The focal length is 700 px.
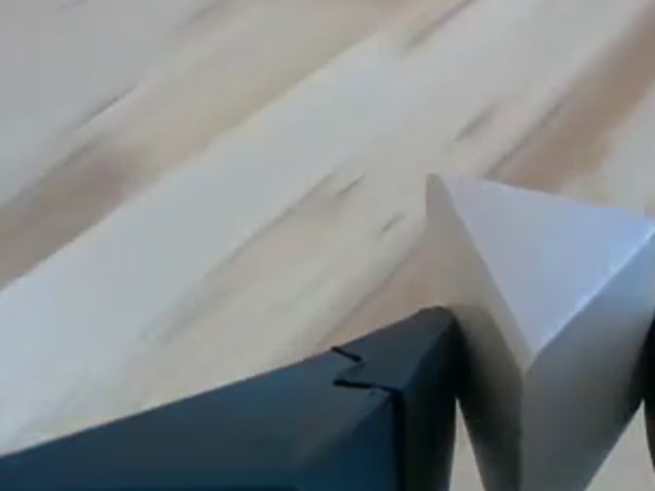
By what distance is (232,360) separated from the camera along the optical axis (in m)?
0.305

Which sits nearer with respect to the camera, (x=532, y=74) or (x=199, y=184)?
(x=199, y=184)

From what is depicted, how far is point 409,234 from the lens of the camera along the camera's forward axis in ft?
1.122

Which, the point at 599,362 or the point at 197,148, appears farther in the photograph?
the point at 197,148

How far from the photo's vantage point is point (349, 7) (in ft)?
1.227

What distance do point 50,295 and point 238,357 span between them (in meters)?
0.074

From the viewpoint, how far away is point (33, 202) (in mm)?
305

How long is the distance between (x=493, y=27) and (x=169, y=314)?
0.792 feet

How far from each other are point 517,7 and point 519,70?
0.147 ft

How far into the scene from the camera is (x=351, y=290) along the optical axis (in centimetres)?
32.6

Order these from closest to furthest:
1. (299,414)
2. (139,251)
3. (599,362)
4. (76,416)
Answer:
1. (299,414)
2. (599,362)
3. (76,416)
4. (139,251)

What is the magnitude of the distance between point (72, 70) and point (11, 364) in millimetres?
125

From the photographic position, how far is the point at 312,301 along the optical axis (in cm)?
32.0

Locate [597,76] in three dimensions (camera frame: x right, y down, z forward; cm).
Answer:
(16.6, -10.5, 40.8)

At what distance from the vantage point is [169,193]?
0.320m

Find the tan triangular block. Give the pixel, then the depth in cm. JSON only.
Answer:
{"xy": [535, 412], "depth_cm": 8.6}

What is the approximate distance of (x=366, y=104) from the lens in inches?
14.13

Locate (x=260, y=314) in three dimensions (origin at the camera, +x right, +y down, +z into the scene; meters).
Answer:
(-0.026, 0.029, 0.313)
